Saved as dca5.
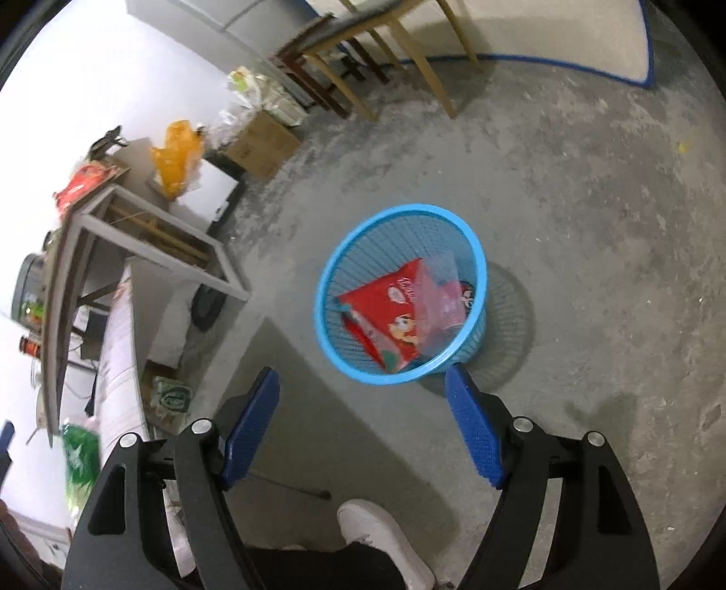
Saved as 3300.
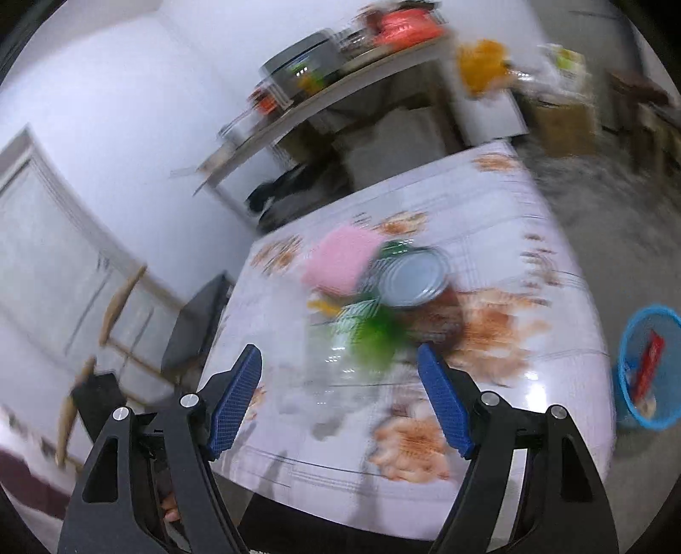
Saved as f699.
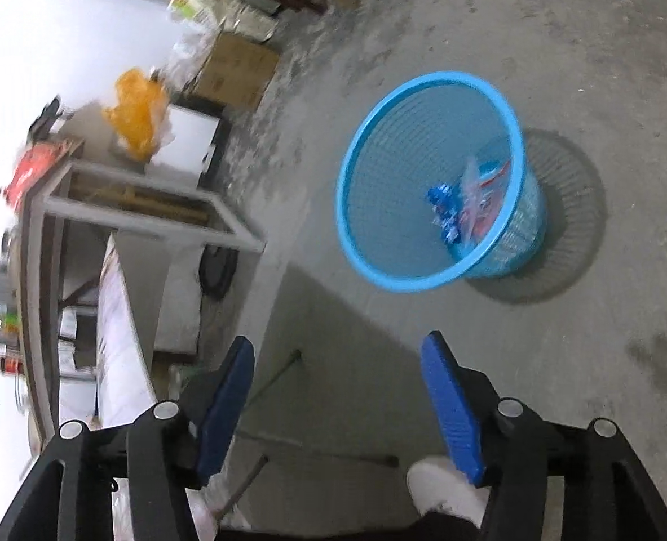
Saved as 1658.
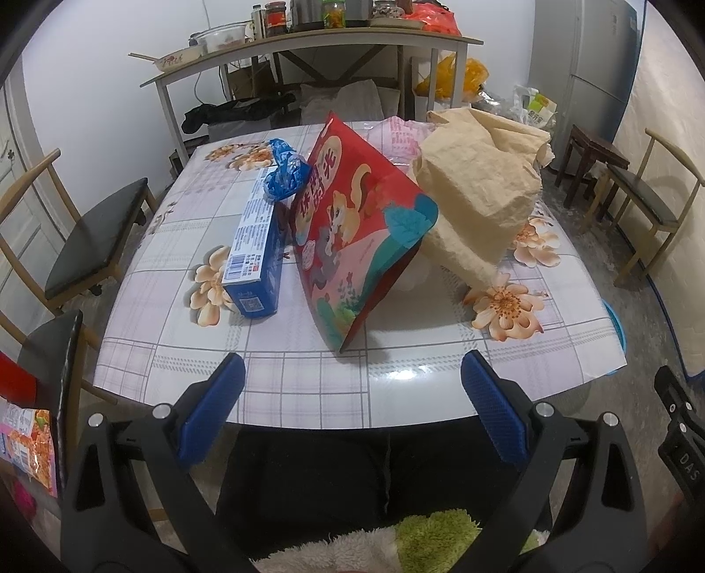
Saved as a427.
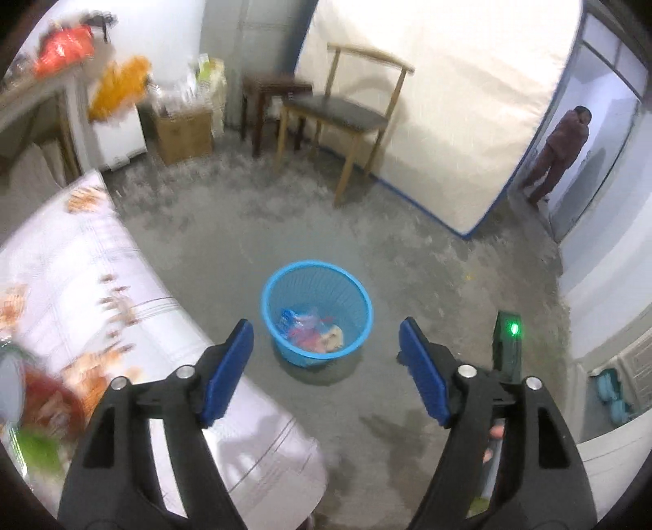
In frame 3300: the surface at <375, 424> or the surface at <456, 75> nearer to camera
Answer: Should be the surface at <375, 424>.
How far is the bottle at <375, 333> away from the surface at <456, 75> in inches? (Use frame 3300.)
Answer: approx 65.0 in
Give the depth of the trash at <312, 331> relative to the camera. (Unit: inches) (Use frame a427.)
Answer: Roughly 27.3 in from the viewpoint.
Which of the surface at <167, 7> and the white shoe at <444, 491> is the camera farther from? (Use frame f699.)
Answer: The surface at <167, 7> is further away.
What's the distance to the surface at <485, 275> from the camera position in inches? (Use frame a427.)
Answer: I'd say 43.7 in.
